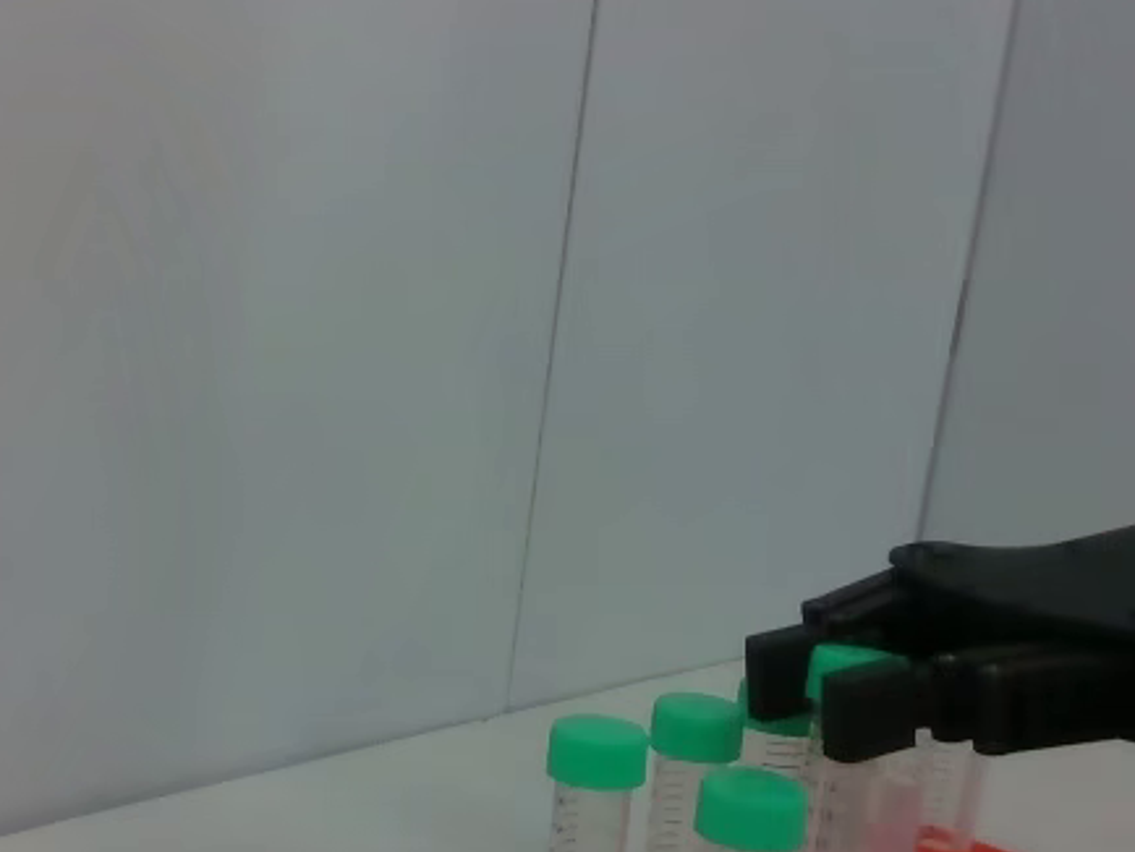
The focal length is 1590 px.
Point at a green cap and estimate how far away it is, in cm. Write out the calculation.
Position in the image: (597, 753)
Edge pixels: (547, 752), (647, 752)
Apparent span = 647 - 547 = 100 px
Actual span ≈ 2.1 cm
Distance from the camera = focal length * actual span / apparent span = 1590 * 2.1 / 100 = 33.4 cm
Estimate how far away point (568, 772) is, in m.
0.33
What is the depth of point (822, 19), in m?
0.78
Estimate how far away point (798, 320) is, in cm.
83.1
